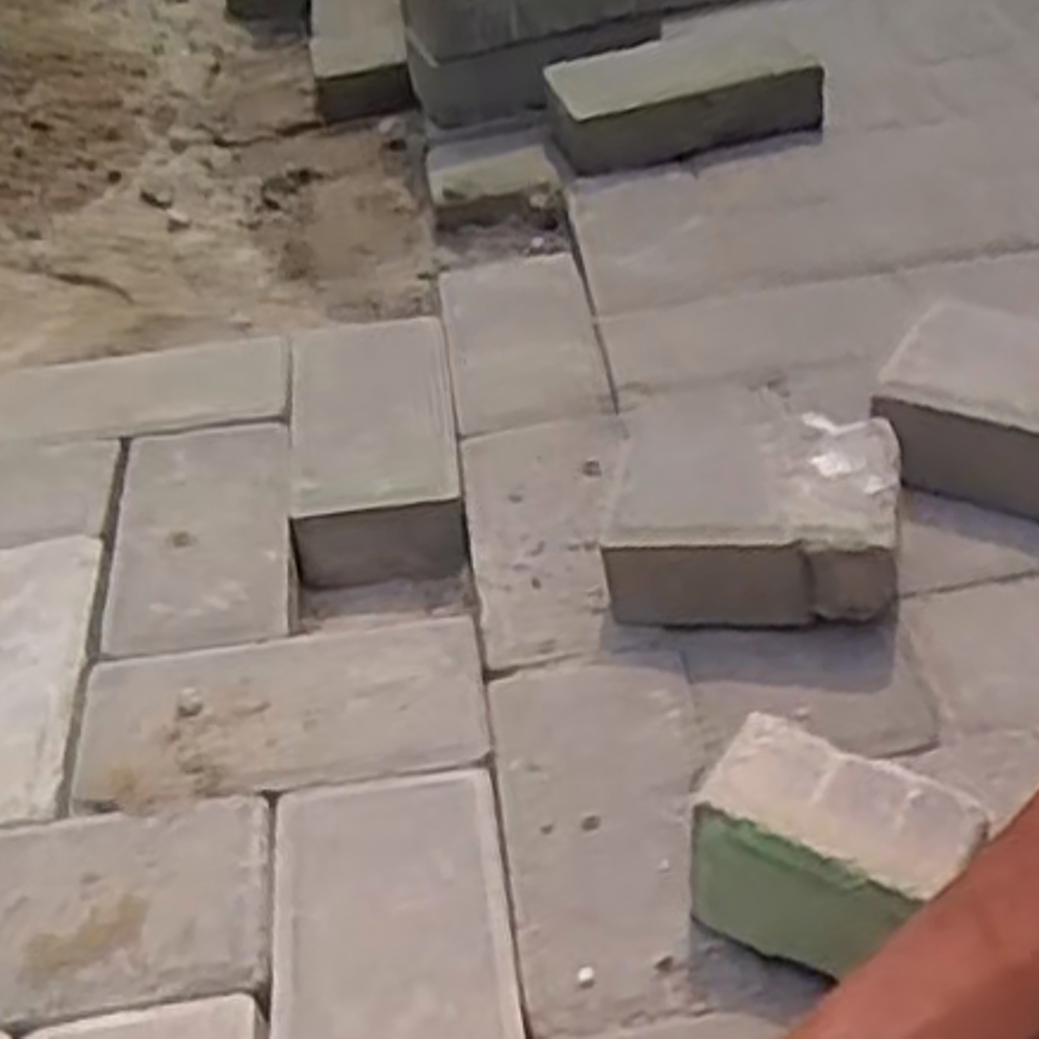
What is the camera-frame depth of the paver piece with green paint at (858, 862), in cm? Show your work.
Edges: (695, 792), (941, 890)
Physical span across the view ~ 11.0 cm
Apparent span = sqrt((941 - 695)**2 + (890 - 792)**2) = 265 px
Focal length ~ 1480 px
Depth = focal length * physical span / apparent span = 1480 * 11.0 / 265 = 61.4 cm
